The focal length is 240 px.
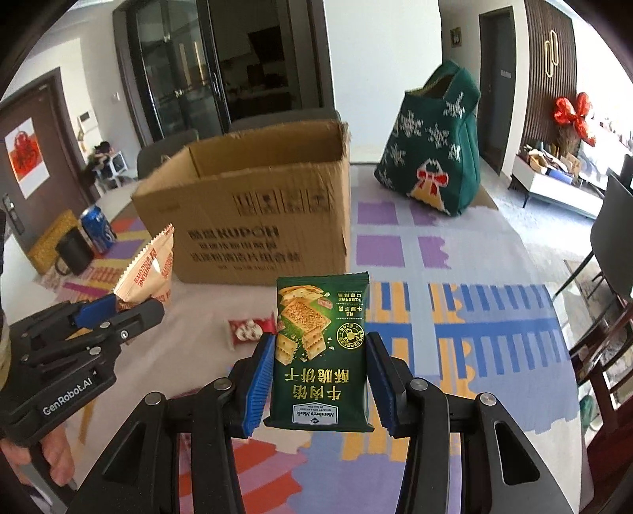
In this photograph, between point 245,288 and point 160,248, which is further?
point 245,288

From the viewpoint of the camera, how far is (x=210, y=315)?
0.263 metres

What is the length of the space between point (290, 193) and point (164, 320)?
228 mm

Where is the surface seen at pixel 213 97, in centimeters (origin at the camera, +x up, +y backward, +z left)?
(114.6, -118.5, 69.7)

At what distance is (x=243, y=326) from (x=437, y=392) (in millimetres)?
198

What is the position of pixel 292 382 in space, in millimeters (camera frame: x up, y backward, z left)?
(-50, -102, 12)

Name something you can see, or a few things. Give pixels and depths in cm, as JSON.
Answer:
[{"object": "small red candy", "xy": [251, 330], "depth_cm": 22.5}, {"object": "box", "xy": [257, 221], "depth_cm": 20.7}, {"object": "green knitted bag", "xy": [431, 146], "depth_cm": 28.9}, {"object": "green cracker pack", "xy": [323, 351], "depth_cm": 10.8}]

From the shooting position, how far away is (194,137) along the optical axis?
0.733 m

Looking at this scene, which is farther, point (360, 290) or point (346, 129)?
point (346, 129)

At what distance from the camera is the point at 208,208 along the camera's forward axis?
200 millimetres

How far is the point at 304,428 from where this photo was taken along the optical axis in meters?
0.093

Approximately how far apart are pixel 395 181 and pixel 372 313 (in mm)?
238

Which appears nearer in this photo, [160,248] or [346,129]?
[160,248]

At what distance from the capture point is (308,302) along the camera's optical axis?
4.79 inches

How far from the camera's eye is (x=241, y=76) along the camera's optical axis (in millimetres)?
2541

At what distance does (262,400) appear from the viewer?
83mm

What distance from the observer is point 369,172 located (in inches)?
18.58

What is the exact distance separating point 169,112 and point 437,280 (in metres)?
2.030
